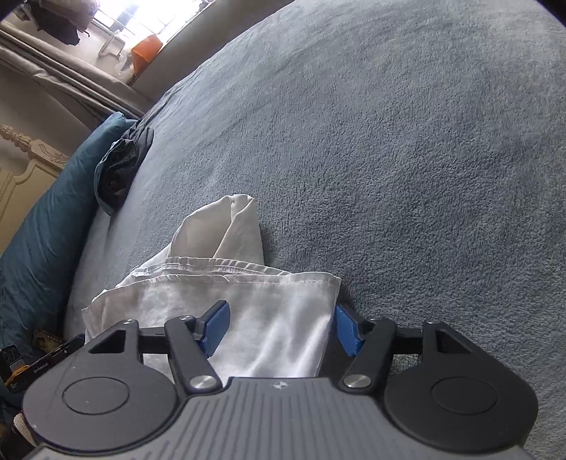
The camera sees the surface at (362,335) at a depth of 8.9 cm.
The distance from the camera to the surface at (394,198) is 16.1 cm.
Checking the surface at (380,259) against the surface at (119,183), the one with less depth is the surface at (380,259).
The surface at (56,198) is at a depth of 70.4 cm.
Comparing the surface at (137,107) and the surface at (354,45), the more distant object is the surface at (137,107).
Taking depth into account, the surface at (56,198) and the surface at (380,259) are 106.2 cm apart.
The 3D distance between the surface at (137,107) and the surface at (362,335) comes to 183.8 cm.
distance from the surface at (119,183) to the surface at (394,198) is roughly 63.8 cm
